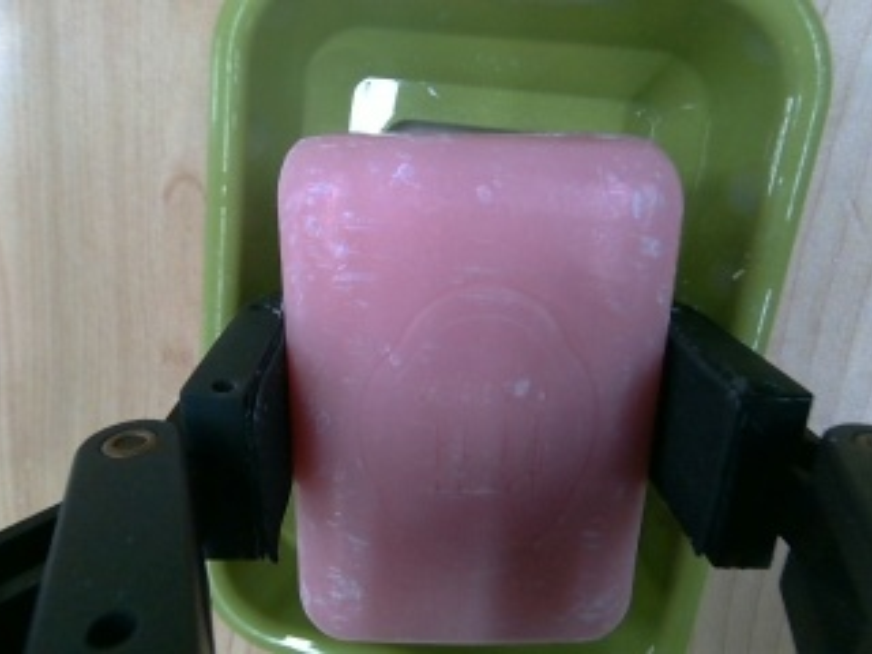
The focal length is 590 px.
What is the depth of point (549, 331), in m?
0.07
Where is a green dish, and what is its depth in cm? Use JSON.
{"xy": [693, 74], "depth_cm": 10.4}
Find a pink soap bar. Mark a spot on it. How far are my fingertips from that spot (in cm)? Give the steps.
Where the fingertips would meet: at (456, 337), depth ≈ 11.2 cm
Pink soap bar: at (478, 246), depth ≈ 6.7 cm
Forward = object depth − fingertip depth = 6.7 − 11.2 = -4.5 cm
Right of the fingertips ≈ -0.1 cm
Down from the fingertips ≈ -1.1 cm
Distance = √(forward² + right² + down²) = √((-4.5)² + (-0.1)² + (-1.1)²) = 4.6 cm
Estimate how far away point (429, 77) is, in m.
0.12
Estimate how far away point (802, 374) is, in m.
0.12
